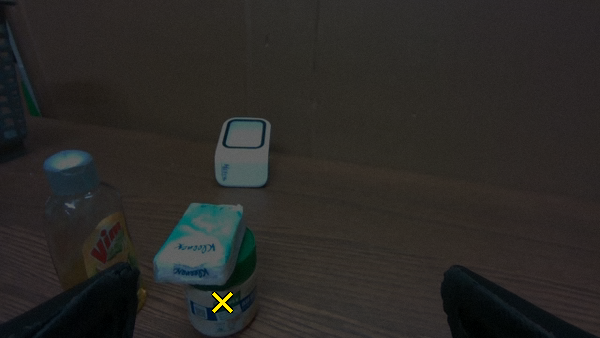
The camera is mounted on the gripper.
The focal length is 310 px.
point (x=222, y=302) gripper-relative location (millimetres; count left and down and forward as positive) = [62, 133, 108]
